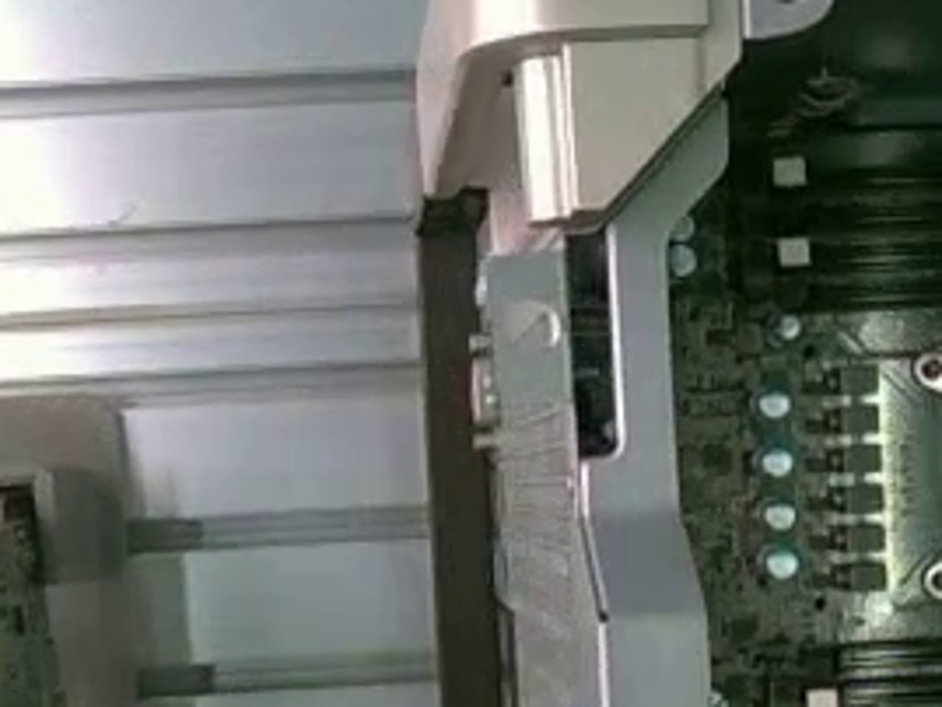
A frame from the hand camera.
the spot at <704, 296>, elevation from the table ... 1.7 centimetres
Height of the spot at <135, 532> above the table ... 0.0 centimetres
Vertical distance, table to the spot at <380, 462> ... 0.0 centimetres
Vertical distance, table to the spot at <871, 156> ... 2.0 centimetres
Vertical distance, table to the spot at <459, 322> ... 1.7 centimetres
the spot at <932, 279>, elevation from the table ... 1.7 centimetres
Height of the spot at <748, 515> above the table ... 1.7 centimetres
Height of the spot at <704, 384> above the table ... 1.7 centimetres
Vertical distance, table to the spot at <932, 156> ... 1.8 centimetres
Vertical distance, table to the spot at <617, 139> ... 16.4 centimetres
